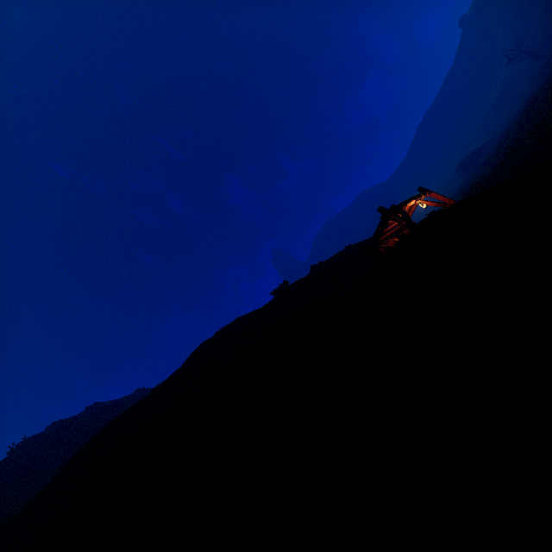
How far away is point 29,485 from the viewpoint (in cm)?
2108

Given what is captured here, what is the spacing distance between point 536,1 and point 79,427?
90.8 m

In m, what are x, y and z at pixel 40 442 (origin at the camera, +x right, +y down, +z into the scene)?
(-21.95, 15.53, 25.69)

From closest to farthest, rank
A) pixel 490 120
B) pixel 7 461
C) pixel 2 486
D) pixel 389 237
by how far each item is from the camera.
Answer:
pixel 389 237, pixel 2 486, pixel 7 461, pixel 490 120

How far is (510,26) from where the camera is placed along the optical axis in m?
55.0

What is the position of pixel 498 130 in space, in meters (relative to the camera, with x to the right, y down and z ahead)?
(38.37, -25.01, 47.50)

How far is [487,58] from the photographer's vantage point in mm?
67875

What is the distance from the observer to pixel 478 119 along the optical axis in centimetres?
6669

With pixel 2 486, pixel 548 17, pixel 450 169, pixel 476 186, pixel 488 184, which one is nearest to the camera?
pixel 488 184

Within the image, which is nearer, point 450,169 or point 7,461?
point 7,461

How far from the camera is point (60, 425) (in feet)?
92.2

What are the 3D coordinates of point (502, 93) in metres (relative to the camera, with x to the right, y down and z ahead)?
(45.81, -36.91, 55.84)

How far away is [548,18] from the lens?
4409cm

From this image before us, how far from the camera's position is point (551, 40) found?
44438 millimetres

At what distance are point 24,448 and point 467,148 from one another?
91.8m

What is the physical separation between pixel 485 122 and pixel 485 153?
23.6 m

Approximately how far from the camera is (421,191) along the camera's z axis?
14086 mm

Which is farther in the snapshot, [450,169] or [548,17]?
[450,169]

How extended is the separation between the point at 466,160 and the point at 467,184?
1570cm

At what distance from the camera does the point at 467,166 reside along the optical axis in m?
50.7

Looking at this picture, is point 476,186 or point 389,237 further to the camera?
point 476,186

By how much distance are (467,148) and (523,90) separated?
1715 centimetres

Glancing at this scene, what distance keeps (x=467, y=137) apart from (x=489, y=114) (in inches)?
415
